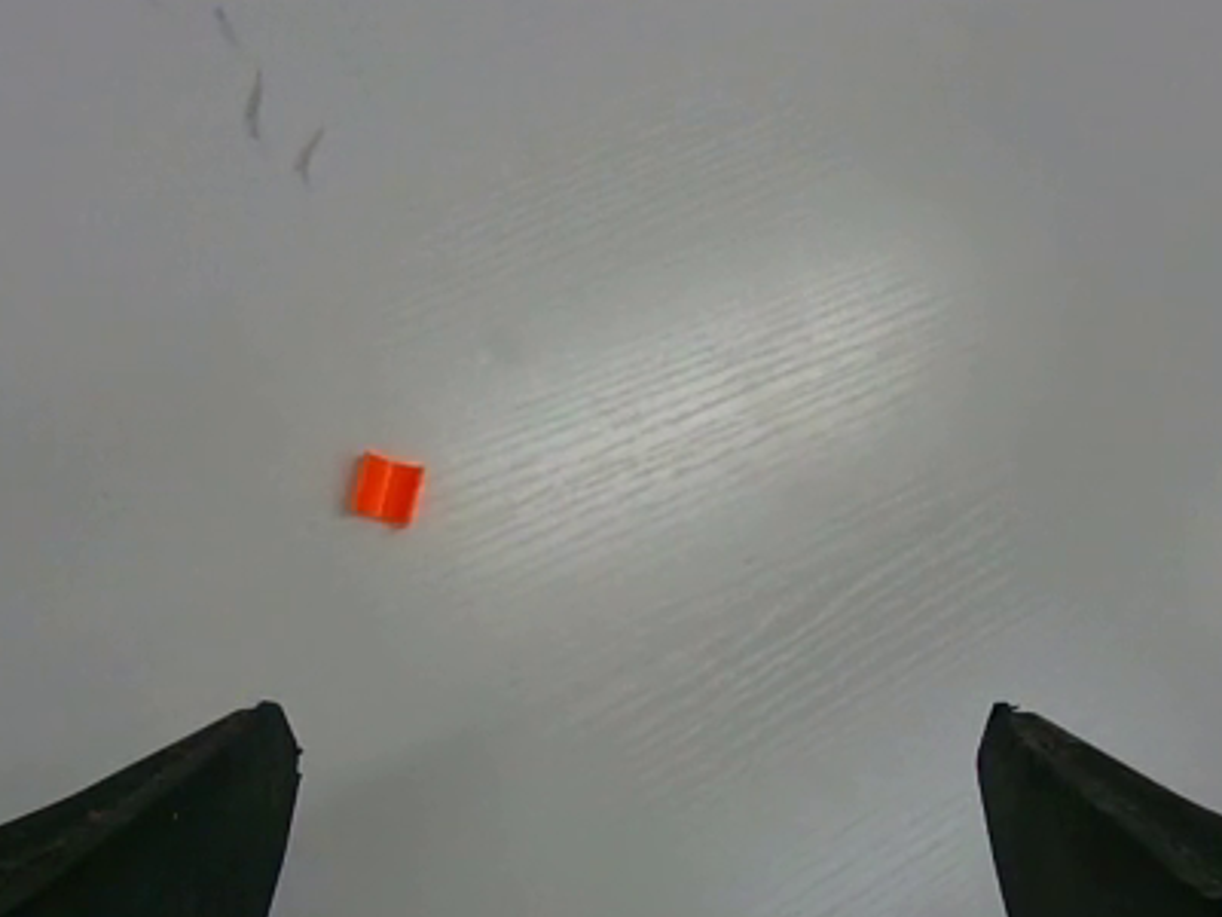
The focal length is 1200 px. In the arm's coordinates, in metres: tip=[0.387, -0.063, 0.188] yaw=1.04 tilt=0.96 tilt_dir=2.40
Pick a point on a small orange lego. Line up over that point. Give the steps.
Small orange lego: at (386, 484)
Spot straight below the gripper: (469, 700)
Gap right in the image ≈ -0.023 m
Gap up in the image ≈ 0.056 m
Image right, in the arm's axes = (cos(yaw), sin(yaw)) = (cos(1.04), sin(1.04)) = (0.506, 0.862)
Image up, in the arm's axes = (-sin(yaw), cos(yaw)) = (-0.862, 0.506)
Move = gap right · image right + gap up · image up = -0.023 · (0.506, 0.862) + 0.056 · (-0.862, 0.506) = (-0.060, 0.009) m
New position = tip + move = (0.387, -0.063) + (-0.060, 0.009) = (0.327, -0.054) m
Length of the move = √((-0.060)² + 0.009²) = 0.061 m
Lined up before the move (within 0.02 m)? 0.061 ≥ 0.02, so no
